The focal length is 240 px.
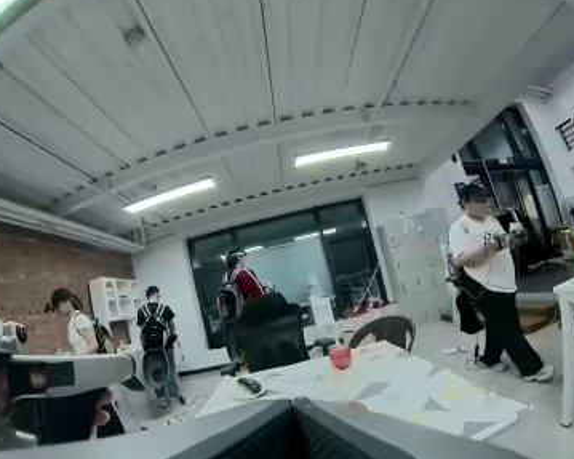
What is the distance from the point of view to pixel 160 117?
84.35 inches

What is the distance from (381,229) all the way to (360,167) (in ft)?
3.834

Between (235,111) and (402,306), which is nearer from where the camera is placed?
(235,111)

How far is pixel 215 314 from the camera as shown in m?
4.132

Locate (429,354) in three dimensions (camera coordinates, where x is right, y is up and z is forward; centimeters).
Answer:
(159.6, -132.4, 220.1)

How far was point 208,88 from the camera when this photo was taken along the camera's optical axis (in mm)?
2017

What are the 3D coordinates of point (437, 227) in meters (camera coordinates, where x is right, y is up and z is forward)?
(2.708, 0.114, 4.009)

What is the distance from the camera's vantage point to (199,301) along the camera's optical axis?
4.133 metres

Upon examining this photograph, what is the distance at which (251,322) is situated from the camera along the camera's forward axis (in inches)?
62.08

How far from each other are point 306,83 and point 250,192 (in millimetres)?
2234

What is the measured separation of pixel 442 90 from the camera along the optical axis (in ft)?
8.163

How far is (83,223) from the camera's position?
331.7 cm

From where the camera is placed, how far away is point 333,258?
4.245 meters

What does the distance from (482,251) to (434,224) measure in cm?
258.6

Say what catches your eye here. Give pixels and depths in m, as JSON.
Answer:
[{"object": "apple", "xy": [339, 355], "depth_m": 0.717}]

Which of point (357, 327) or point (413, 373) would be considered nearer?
point (413, 373)

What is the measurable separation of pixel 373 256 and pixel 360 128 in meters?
2.227

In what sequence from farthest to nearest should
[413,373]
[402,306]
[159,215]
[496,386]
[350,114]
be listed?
[159,215]
[402,306]
[350,114]
[496,386]
[413,373]
